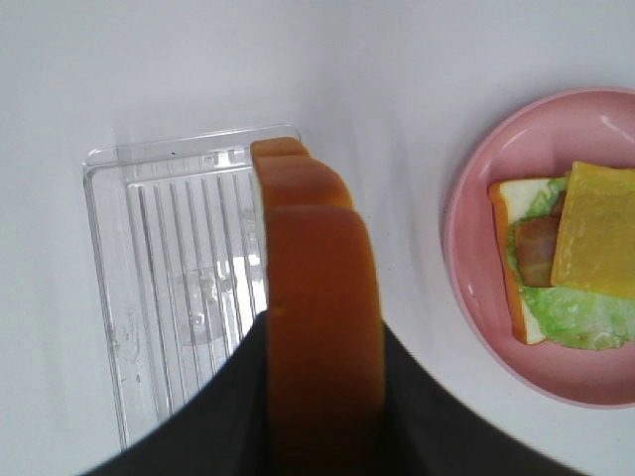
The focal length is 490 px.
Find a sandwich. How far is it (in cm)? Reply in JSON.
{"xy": [566, 228], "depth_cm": 31.5}
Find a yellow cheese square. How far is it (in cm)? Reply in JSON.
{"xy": [593, 260], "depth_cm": 31.6}
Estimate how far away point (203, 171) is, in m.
0.346
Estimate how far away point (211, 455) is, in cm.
6.3
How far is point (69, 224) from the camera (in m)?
0.343
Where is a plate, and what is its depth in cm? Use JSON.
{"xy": [576, 124], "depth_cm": 34.5}
